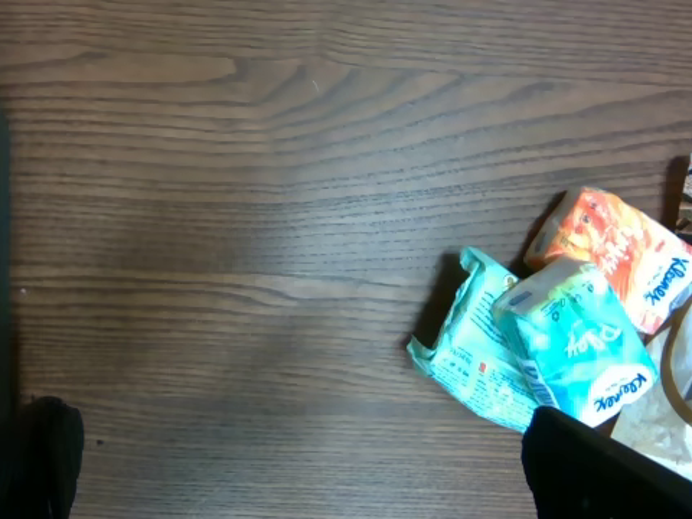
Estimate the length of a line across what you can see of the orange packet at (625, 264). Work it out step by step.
Real size ~ 7.8 cm
Edges: (549, 216), (676, 296)
Size in the image = sqrt((676 - 549)**2 + (296 - 216)**2) = 150 px
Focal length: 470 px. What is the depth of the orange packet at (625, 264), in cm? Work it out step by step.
Distance from the camera = focal length * real size / size in the image = 470 * 7.8 / 150 = 24.4 cm
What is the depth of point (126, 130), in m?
0.264
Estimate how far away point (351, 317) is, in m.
0.270
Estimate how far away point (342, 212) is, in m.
0.270
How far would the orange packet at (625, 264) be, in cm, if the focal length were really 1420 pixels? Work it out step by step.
Distance from the camera = focal length * real size / size in the image = 1420 * 7.8 / 150 = 73.8 cm
